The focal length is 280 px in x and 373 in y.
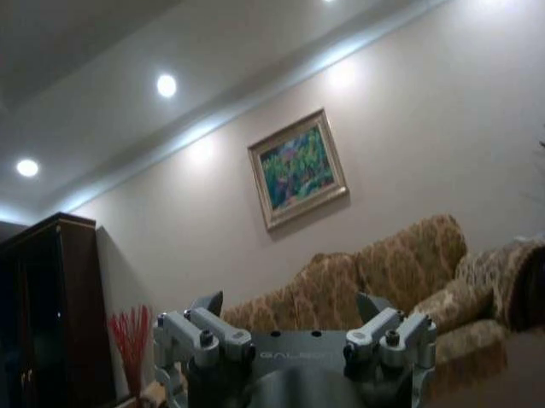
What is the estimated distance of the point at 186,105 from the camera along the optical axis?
2.849 metres

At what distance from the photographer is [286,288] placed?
2.275 m

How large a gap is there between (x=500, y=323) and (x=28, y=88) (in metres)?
3.288

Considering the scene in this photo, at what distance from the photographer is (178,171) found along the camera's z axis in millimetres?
2933

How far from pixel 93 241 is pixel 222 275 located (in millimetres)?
1476

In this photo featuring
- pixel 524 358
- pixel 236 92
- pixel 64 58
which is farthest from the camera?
pixel 236 92

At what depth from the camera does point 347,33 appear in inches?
107.36

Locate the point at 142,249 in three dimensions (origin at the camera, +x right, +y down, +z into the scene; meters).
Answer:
(-1.351, 0.356, 2.875)

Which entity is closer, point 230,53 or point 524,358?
point 524,358

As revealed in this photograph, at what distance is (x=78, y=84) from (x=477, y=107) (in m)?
3.349

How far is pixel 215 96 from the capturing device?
113.07 inches

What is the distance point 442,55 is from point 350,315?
77.58 inches

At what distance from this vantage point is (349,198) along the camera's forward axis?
2.507 m

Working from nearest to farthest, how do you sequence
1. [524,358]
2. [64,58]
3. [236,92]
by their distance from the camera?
[524,358], [64,58], [236,92]

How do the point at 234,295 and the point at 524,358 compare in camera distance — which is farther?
the point at 234,295

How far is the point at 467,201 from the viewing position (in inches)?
90.23

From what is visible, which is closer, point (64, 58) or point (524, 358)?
point (524, 358)

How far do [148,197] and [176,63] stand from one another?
113.3 cm

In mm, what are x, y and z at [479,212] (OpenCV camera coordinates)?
(1710, 56, 2258)

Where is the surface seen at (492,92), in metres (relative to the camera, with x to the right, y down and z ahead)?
(1.910, -0.726, 2.384)

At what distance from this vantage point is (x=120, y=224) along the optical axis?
2983mm

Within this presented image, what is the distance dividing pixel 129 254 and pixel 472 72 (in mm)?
3549

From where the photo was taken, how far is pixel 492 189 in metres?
2.268
